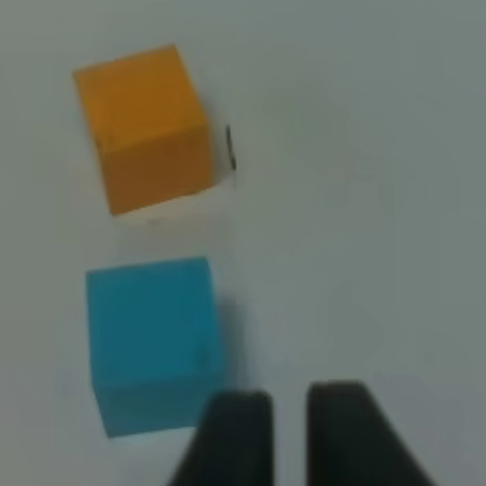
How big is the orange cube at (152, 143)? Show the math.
Real span ~ 5.3 cm
Edges: (129, 58), (168, 200)
Span in pixels = sqrt((168 - 129)**2 + (200 - 58)**2) = 147 px
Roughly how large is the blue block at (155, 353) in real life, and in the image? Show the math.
Real span ~ 5.2 cm
Edges: (144, 266), (165, 428)
Span in pixels = sqrt((165 - 144)**2 + (428 - 266)**2) = 163 px
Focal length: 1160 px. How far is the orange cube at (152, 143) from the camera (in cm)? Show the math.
Distance = focal length * real span / span in pixels = 1160 * 5.3 / 147 = 41.8 cm
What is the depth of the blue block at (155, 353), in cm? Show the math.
Distance = focal length * real span / span in pixels = 1160 * 5.2 / 163 = 37.0 cm
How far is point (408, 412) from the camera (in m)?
0.375
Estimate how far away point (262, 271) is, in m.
0.408
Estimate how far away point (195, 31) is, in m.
0.481
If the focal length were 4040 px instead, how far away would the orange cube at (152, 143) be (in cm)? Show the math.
Distance = focal length * real span / span in pixels = 4040 * 5.3 / 147 = 145.7 cm
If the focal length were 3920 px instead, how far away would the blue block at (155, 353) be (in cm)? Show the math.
Distance = focal length * real span / span in pixels = 3920 * 5.2 / 163 = 125.1 cm
